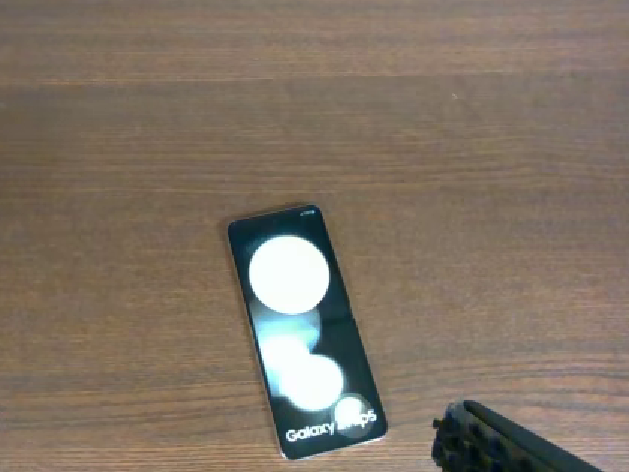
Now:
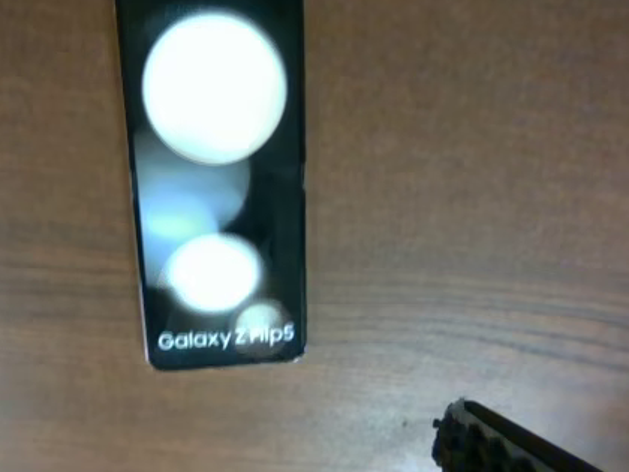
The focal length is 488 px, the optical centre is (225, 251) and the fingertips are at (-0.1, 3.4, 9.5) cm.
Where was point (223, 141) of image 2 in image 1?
[300, 300]
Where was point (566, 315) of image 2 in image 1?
[562, 374]
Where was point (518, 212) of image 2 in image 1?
[492, 310]
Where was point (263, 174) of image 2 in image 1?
[327, 314]
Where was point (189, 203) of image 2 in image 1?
[288, 338]
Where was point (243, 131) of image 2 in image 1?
[309, 292]
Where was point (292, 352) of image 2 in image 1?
[379, 430]
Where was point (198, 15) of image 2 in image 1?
[272, 239]
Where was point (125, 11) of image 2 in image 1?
[234, 244]
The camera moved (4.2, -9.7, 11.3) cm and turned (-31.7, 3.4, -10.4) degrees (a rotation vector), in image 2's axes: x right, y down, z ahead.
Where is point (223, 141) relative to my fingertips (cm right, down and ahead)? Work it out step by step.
Match in image 1: (300, 300)
Lens distortion: small
Corrected for the turn = (300, 300) rotated by (31.7, -3.4, 10.4) degrees = (291, 28)
Parallax in y = 28 - 141 = -113 px
Pixels from centre = 28 - 251 = -223 px
Depth = (focal length * move down - pixels from centre * move ahead) / parallax = (488 * (-9.7) - (-223) * 11.3) / (-113) = (-4733.6 - (-2519.9)) / (-113) = -2213.7 / (-113) = 19.6 cm
Right of the camera = (x - centre x) * depth / focal length = (223 - 225) * 19.6 / 488 = -0.1 cm
Down from the camera = (y - centre y) * depth / focal length = (141 - 251) * 19.6 / 488 = -4.4 cm
Offset = (right, down, depth) - fingertips = (-0.1, -4.4, 19.6) - (-0.1, 3.4, 9.5) = (0.0, -7.8, 10.1) cm
If I closed now, would that point be between the fingertips? no
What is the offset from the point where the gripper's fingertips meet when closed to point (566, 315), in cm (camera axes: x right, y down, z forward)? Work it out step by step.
Match in image 1: (562, 374)
Lens distortion: small
Corrected for the turn = (562, 374) rotated by (31.7, -3.4, 10.4) degrees = (514, 154)
Parallax in y = 154 - 315 = -161 px
Pixels from centre = 154 - 251 = -97 px
Depth = (focal length * move down - pixels from centre * move ahead) / parallax = (488 * (-9.7) - (-97) * 11.3) / (-161) = (-4733.6 - (-1096.1)) / (-161) = -3637.5 / (-161) = 22.6 cm
Right of the camera ~ 16.0 cm
Down from the camera ~ 3.0 cm
Offset = (right, down, depth) - fingertips = (16.0, 3.0, 22.6) - (-0.1, 3.4, 9.5) = (16.1, -0.4, 13.1) cm
If I closed now, would that point be between the fingertips? no
